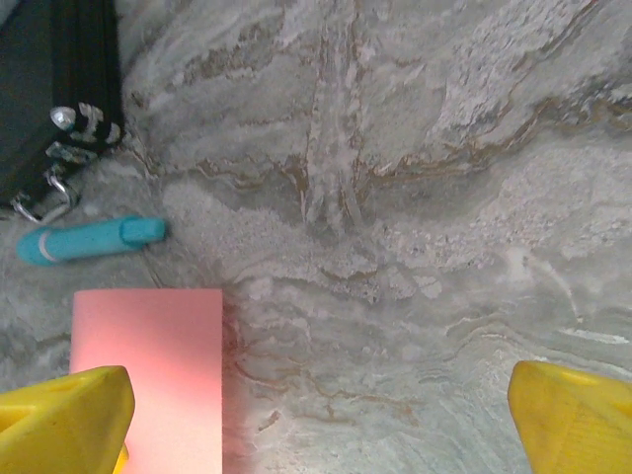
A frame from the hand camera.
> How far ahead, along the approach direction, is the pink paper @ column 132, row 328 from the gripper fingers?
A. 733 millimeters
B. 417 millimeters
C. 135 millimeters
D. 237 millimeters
C
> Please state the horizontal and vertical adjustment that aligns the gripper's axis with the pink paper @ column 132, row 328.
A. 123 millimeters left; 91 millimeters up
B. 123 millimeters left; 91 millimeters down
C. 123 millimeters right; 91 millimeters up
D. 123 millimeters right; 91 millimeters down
B
